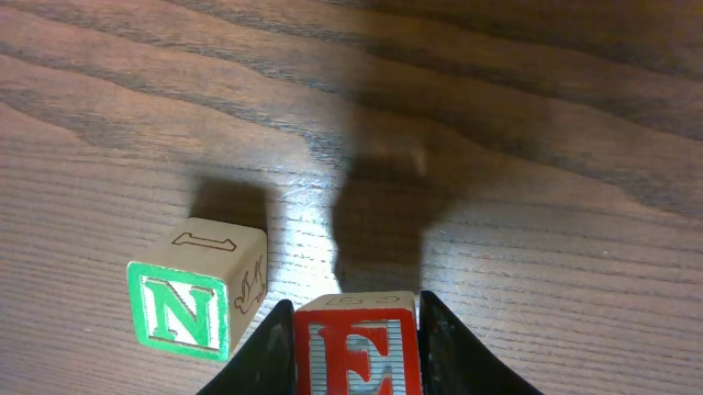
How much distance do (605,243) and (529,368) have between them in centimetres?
5.2

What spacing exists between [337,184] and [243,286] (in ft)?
0.14

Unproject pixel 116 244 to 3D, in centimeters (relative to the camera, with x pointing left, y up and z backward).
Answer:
(8.7, -1.8, -13.4)

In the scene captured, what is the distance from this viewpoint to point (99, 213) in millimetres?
130

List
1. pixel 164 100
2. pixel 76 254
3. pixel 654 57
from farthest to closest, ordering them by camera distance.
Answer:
pixel 76 254 → pixel 164 100 → pixel 654 57

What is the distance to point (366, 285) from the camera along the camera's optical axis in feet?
0.40

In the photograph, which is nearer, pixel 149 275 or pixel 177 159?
pixel 149 275

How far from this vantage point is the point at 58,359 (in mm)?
161

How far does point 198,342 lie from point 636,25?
0.469 feet

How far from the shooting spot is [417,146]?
0.10 metres

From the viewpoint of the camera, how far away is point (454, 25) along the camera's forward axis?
0.304ft

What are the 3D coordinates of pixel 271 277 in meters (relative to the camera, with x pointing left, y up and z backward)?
(0.027, -0.029, -0.128)

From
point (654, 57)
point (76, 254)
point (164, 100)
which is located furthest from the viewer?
point (76, 254)

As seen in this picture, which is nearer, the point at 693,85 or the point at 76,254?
the point at 693,85

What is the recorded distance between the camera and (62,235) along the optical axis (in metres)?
0.14

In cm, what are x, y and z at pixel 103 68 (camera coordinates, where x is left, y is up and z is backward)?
(7.7, 4.0, -11.1)

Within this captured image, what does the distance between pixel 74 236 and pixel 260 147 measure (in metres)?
0.09

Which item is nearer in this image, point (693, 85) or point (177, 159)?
point (693, 85)

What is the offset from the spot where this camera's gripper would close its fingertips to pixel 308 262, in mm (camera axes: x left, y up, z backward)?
(14, 12, -29)

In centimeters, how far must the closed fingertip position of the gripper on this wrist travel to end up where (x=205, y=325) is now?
4.0

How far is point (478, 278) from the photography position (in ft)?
0.38

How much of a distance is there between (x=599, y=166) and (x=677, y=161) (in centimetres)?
1.9

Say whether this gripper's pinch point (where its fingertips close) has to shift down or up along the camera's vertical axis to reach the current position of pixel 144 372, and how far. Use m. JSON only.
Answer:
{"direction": "down", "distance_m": 0.043}

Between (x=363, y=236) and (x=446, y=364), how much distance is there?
0.05 m

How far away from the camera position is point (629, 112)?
0.305 ft

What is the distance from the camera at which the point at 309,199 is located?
115mm

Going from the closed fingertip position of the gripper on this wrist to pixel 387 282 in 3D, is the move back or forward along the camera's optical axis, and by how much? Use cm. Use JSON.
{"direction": "forward", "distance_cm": 2.7}
